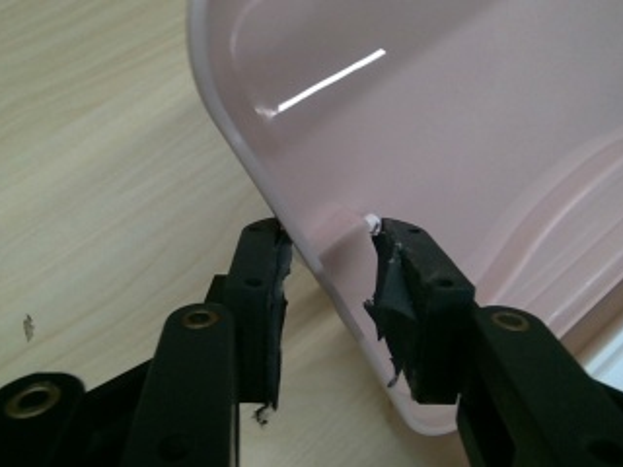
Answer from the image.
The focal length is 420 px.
Check whether the distance from the camera to the spot at x=487, y=115 exceeds 30cm.
a: Yes b: No
Answer:
b
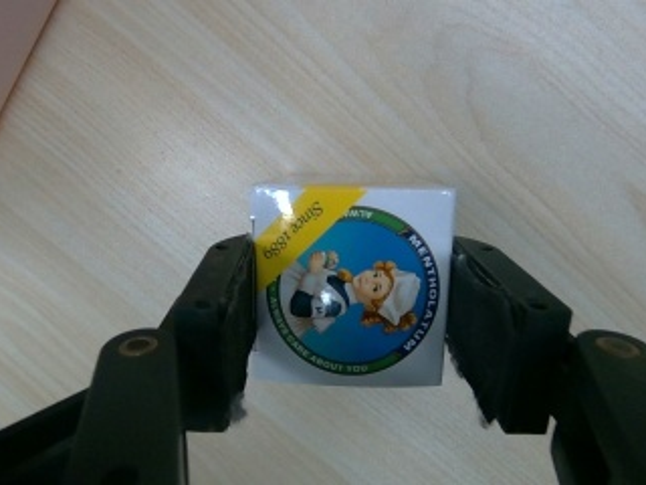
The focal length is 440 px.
Check whether the distance from the camera to the spot at x=374, y=45 exceeds 40cm.
a: Yes b: No
Answer:
b
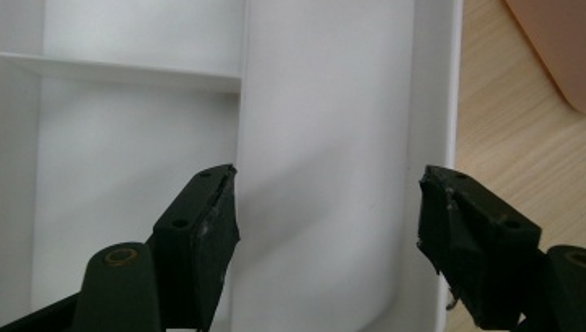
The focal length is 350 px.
Check whether the distance from the camera to the spot at x=508, y=64 exceeds 30cm.
a: Yes b: No
Answer:
b
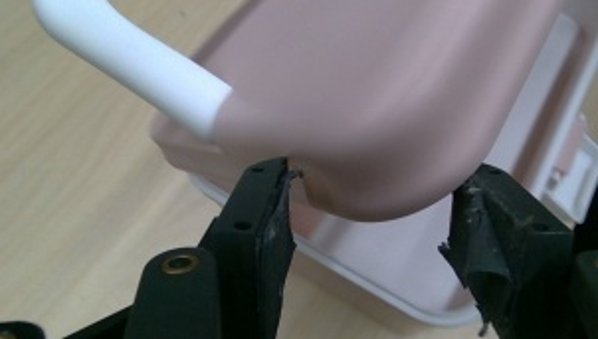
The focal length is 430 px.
Check whether the distance from the camera to the spot at x=208, y=308 exceeds 4cm.
a: Yes b: No
Answer:
a
